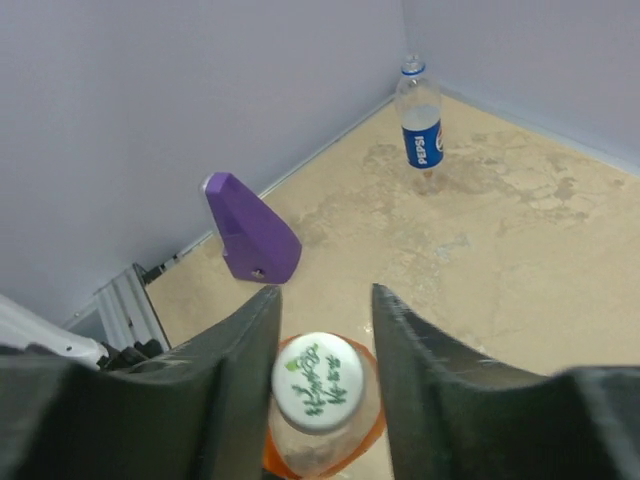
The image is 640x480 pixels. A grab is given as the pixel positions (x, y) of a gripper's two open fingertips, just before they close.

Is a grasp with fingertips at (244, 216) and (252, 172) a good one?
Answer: No

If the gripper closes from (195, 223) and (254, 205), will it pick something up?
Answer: No

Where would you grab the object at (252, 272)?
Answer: [[200, 199], [256, 184]]

